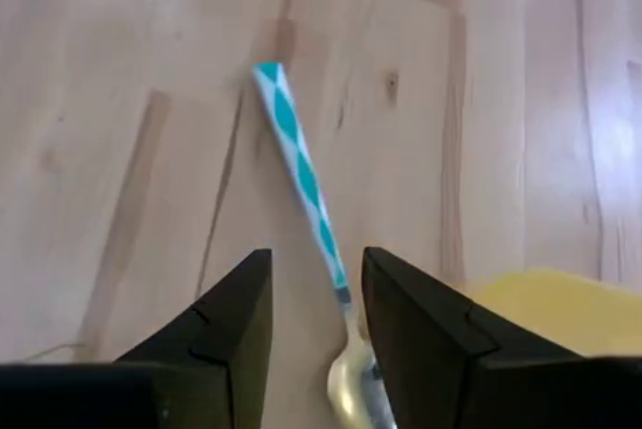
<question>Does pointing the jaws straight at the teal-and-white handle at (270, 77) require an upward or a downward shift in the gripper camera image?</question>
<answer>Up</answer>
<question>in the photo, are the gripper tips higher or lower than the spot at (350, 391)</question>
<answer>Higher</answer>
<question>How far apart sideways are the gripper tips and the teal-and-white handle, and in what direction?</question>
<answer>Left 1.9 cm</answer>
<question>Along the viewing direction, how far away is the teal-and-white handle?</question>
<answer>22.9 cm</answer>
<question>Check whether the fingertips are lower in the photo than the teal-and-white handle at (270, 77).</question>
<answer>Yes</answer>
